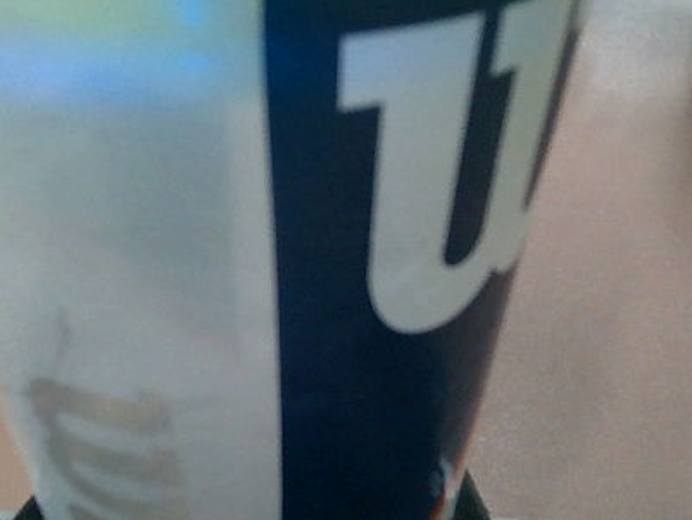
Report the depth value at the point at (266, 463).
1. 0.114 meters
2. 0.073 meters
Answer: 2.
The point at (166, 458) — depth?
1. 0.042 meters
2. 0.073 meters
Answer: 2.
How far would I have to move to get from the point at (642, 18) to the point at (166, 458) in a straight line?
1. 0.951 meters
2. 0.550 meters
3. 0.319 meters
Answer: 2.
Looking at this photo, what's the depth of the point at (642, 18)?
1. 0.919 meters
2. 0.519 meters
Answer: 2.
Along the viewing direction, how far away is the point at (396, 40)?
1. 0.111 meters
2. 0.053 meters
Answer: 2.
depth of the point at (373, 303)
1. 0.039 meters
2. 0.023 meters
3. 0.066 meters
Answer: 3.
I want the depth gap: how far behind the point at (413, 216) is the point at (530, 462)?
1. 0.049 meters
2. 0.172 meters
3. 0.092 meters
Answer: 2.
